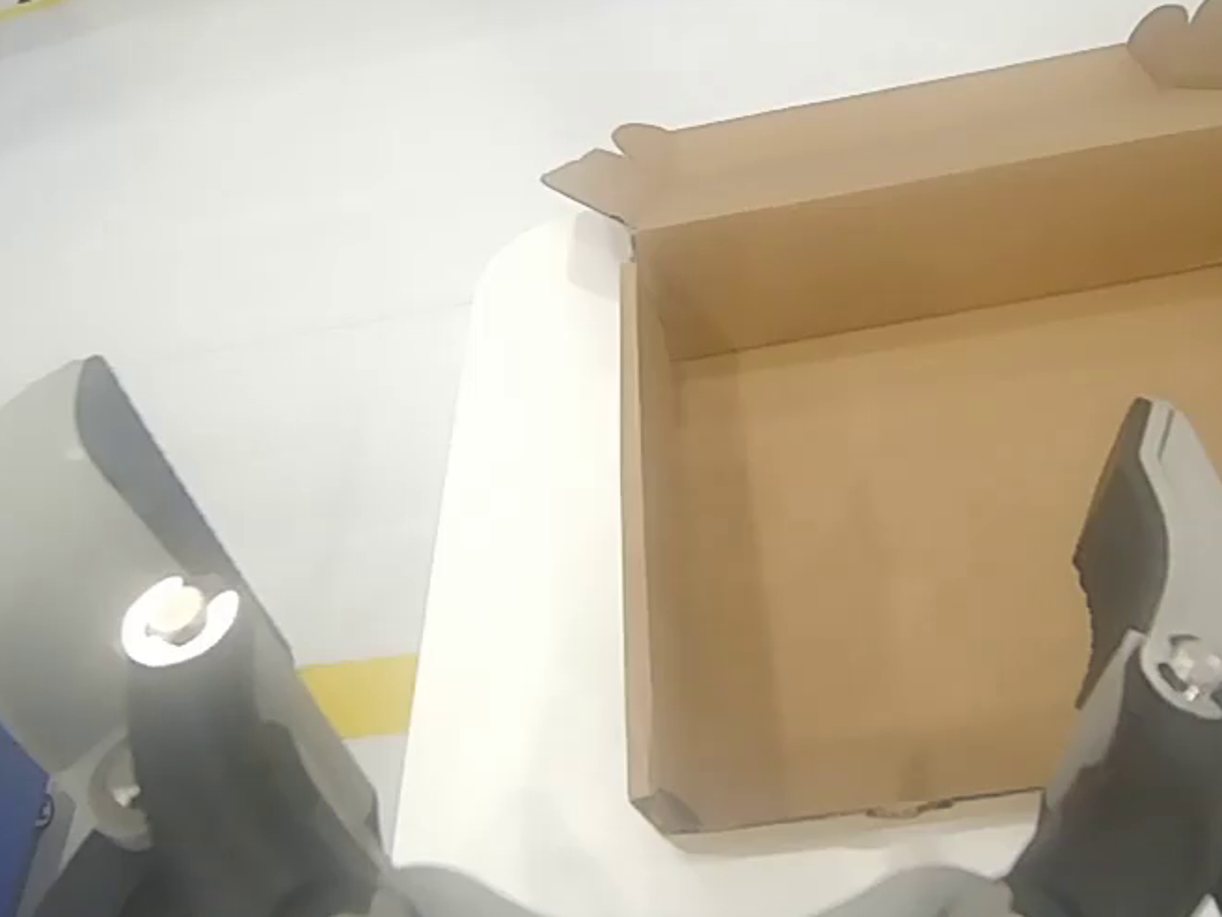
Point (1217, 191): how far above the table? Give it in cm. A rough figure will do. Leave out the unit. 4
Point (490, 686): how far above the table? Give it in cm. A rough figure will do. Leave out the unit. 0
